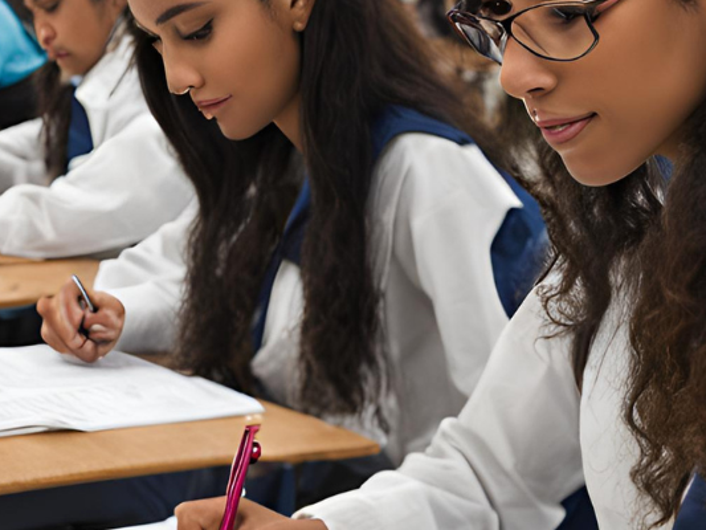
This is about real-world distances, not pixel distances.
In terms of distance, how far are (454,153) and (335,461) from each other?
41 cm

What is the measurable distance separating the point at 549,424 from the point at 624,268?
0.65 feet

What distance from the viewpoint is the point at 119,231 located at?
2.51 metres

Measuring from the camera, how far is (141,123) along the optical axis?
2.54 m

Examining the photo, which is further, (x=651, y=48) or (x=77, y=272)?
(x=77, y=272)

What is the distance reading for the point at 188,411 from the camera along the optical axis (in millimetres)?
1595

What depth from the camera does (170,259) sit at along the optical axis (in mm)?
2218

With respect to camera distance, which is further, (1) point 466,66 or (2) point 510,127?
(1) point 466,66

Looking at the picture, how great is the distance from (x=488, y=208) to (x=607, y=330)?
2.06 feet

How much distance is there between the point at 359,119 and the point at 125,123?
0.94 metres

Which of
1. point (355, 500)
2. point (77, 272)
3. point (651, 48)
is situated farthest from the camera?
point (77, 272)

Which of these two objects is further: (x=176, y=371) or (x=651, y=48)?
(x=176, y=371)

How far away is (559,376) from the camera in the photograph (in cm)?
125

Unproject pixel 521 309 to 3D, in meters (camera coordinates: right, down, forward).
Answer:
(0.15, 0.04, 1.28)

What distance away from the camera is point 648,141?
0.99m

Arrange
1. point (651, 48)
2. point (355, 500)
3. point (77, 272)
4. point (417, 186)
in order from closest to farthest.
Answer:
1. point (651, 48)
2. point (355, 500)
3. point (417, 186)
4. point (77, 272)

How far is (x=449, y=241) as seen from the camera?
1.77 metres

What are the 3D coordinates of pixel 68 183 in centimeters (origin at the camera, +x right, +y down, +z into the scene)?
(-50, -14, 255)

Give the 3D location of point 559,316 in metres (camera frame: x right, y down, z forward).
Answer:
(0.17, 0.04, 1.22)

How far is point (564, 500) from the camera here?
134 centimetres

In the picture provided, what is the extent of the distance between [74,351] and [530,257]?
0.57m

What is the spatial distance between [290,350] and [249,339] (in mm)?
60

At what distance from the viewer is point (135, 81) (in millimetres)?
2608
